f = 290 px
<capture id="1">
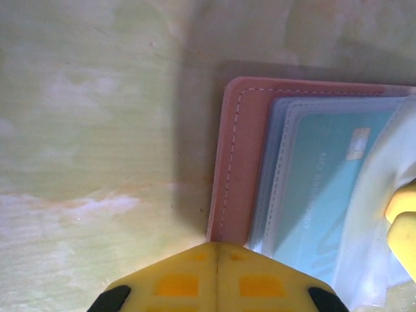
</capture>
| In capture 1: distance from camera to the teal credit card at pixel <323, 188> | 10.3cm |
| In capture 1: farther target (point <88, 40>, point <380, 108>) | point <380, 108> |
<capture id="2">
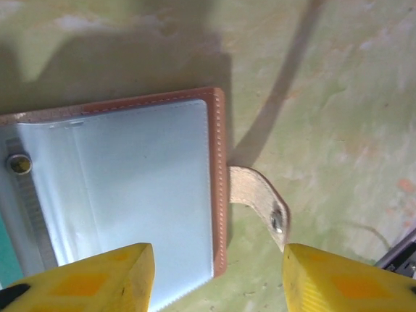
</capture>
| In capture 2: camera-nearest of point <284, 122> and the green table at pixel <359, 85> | point <284, 122> |
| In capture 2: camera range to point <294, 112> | 16.4cm |
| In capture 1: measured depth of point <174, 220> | 8.8cm |
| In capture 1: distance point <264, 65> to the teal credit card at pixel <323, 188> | 5.1cm |
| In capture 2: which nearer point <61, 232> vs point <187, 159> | point <61, 232> |
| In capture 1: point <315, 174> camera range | 9.9cm |
